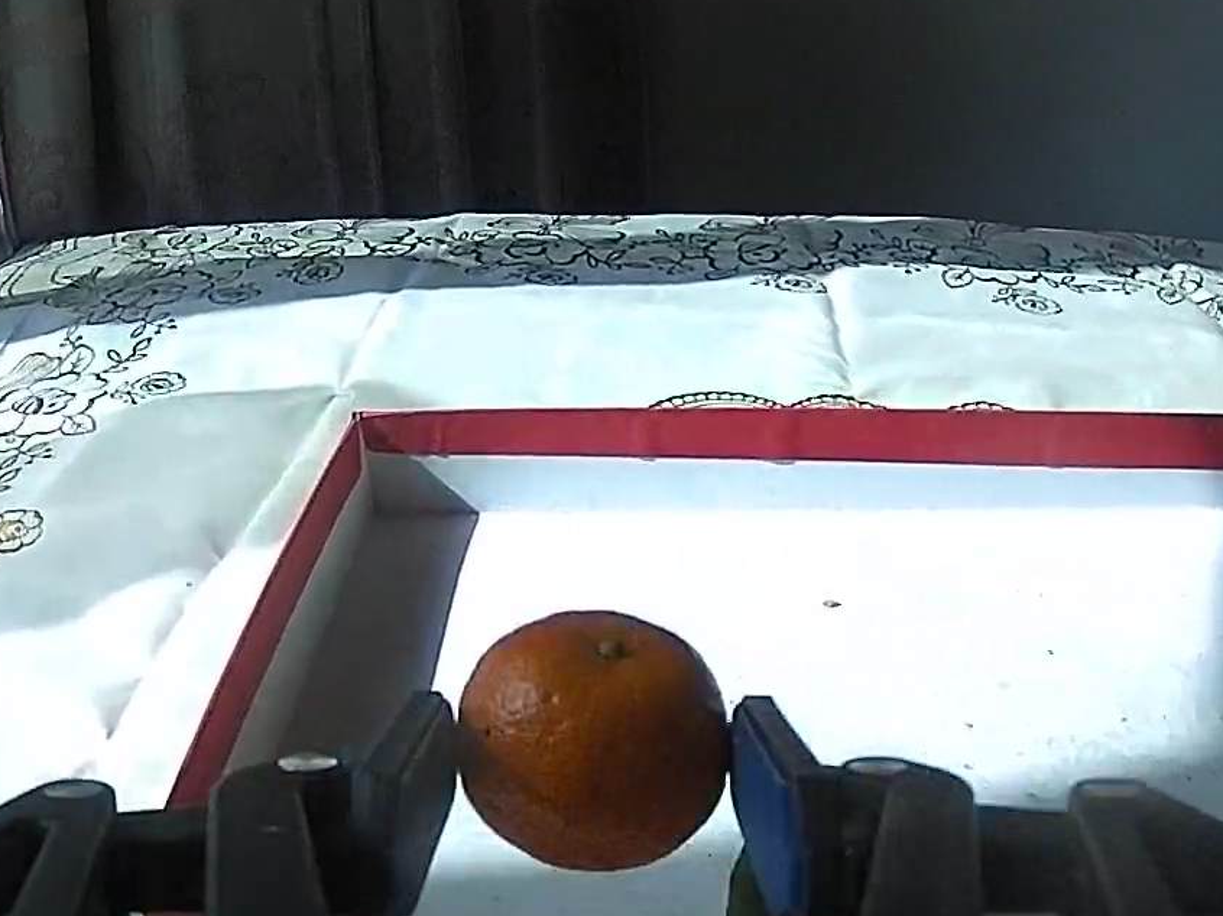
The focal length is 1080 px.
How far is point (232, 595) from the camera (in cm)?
30.5
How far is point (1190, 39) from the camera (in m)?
1.04
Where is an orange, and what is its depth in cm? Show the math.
Position in the image: (590, 717)
Endpoints: (460, 741), (727, 741)
Apparent size = 727 - 460 = 267 px
True size: about 3.4 cm
Distance from the camera = focal length * true size / apparent size = 1080 * 3.4 / 267 = 13.8 cm
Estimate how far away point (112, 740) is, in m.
0.25
